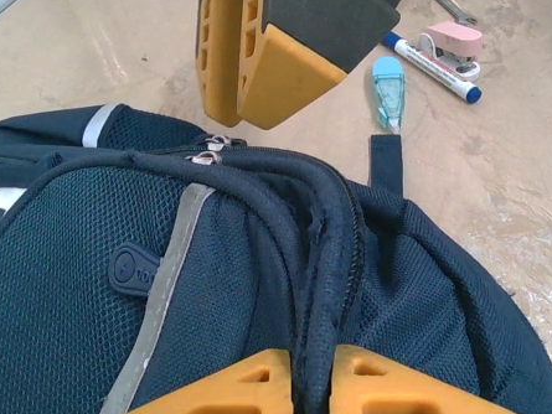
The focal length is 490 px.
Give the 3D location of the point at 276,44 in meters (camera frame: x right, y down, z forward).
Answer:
(0.000, -0.051, 0.151)

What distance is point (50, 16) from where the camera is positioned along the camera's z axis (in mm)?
607

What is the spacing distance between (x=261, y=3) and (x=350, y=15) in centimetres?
3.0

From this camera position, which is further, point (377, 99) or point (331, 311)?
point (377, 99)

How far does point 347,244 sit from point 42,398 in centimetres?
9.6

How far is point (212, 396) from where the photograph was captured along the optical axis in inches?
2.94

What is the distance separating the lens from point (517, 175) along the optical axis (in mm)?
336

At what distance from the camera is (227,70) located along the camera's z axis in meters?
0.171

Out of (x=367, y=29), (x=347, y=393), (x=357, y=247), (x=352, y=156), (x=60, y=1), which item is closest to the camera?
(x=347, y=393)

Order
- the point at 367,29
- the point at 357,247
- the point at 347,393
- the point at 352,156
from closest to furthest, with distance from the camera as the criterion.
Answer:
the point at 347,393 < the point at 357,247 < the point at 367,29 < the point at 352,156

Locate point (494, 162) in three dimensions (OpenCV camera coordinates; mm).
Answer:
(160, -32, 346)

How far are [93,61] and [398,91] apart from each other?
32.5 centimetres

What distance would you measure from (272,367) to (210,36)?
12.5 centimetres

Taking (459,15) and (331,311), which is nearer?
(331,311)

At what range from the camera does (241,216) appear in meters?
0.135

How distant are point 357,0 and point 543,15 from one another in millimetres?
411

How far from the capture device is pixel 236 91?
0.173m

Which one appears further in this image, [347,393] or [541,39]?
[541,39]

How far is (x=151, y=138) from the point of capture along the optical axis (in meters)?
0.221

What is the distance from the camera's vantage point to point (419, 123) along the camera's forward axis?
0.386m

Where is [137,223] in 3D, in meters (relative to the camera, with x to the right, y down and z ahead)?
(-0.041, 0.005, 0.148)

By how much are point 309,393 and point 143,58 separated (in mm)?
495

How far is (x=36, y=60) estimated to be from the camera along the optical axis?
1.766 feet
